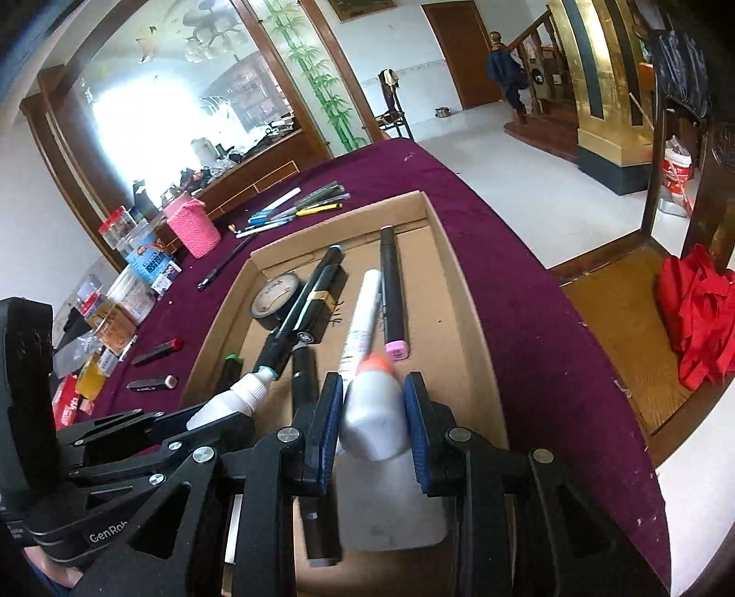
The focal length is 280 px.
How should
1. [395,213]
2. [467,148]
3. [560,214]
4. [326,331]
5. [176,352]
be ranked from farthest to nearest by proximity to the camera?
1. [467,148]
2. [560,214]
3. [176,352]
4. [395,213]
5. [326,331]

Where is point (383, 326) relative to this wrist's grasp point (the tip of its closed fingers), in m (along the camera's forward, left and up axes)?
(0.054, -0.008, 0.026)

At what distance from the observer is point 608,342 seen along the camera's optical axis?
13.35 inches

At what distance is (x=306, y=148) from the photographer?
1064mm

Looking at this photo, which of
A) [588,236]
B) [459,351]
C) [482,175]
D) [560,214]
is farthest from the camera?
[482,175]

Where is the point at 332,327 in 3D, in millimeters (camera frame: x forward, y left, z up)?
(214, 28, -13)

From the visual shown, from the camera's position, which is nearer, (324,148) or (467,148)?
(324,148)

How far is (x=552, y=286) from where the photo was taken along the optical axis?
16.4 cm

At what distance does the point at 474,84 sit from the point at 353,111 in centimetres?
390.9

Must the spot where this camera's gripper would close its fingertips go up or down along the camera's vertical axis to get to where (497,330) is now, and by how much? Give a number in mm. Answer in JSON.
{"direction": "up", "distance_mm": 24}

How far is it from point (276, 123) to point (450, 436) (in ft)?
4.43

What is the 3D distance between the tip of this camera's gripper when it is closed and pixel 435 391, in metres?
0.04

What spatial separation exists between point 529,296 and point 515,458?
0.426 ft

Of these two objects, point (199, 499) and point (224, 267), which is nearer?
point (199, 499)

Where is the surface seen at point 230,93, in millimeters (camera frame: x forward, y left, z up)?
(919, 657, 1029)

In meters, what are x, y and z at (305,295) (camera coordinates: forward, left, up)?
(0.231, 0.053, 0.013)

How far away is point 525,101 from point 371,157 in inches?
124.73

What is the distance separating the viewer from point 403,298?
0.20m

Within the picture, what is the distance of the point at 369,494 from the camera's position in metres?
0.10

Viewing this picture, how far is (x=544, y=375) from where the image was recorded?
12.8cm

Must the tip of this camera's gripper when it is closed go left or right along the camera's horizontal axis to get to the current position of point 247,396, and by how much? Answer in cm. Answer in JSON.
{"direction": "left", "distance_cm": 7.4}

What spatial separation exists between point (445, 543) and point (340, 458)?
6.5cm

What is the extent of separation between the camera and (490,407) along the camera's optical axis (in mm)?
103

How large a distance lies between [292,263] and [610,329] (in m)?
0.51

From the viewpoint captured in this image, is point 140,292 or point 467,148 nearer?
point 140,292

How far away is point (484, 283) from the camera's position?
190mm

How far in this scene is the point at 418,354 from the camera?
0.547 ft
